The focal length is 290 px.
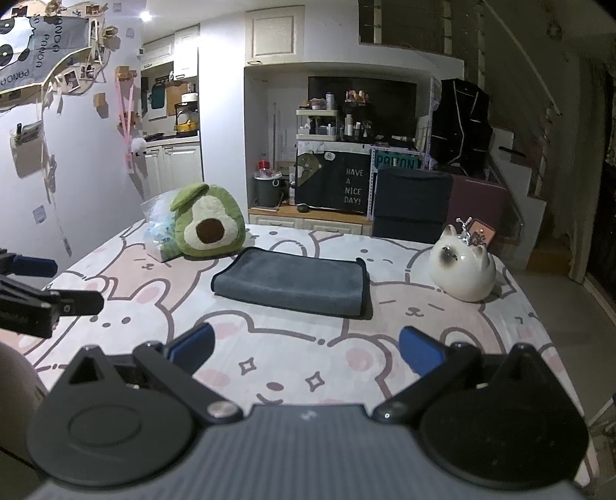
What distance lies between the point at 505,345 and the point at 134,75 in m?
1.601

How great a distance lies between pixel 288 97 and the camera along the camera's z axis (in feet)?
7.568

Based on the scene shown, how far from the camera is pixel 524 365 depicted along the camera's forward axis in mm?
68

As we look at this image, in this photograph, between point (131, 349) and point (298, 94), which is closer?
point (131, 349)

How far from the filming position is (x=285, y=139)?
2516mm

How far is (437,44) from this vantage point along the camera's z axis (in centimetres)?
147.7

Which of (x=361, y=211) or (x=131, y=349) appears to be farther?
(x=361, y=211)

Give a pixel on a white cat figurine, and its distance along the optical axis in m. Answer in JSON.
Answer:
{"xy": [461, 266], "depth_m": 0.516}

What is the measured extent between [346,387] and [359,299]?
0.170 metres

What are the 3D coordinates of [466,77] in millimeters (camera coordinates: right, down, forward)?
(1156, -1340, 1528)

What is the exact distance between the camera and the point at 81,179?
0.849 m

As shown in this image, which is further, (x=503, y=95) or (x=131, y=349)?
(x=503, y=95)

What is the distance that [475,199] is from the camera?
67.75 inches

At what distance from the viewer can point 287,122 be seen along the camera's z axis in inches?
95.92

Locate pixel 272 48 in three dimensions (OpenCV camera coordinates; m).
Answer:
(-0.268, -1.600, 1.709)

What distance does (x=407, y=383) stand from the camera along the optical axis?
0.367m

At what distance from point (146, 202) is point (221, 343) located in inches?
16.92

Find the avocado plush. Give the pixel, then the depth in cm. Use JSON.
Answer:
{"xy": [207, 226], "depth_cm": 64.7}

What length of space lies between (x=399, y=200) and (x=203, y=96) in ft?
6.066
